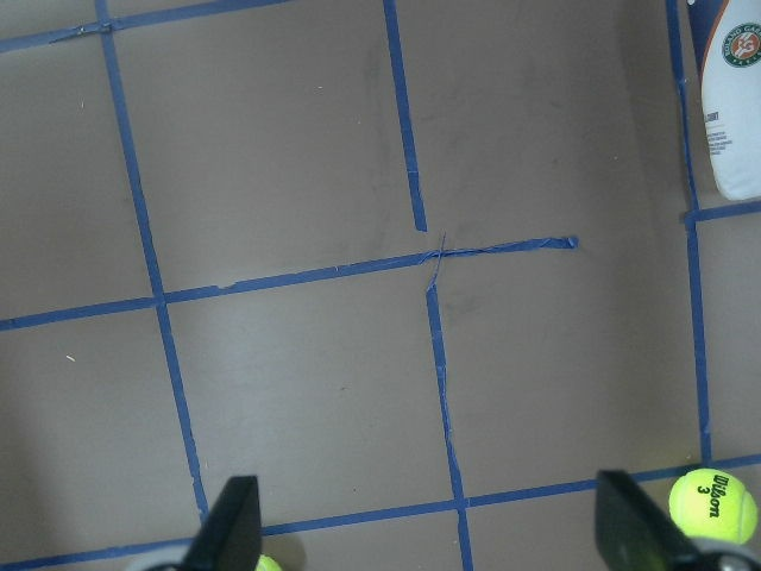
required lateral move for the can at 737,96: Right.
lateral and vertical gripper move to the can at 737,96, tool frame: Right 0.26 m, up 0.18 m.
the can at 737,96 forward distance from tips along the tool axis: 0.29 m.
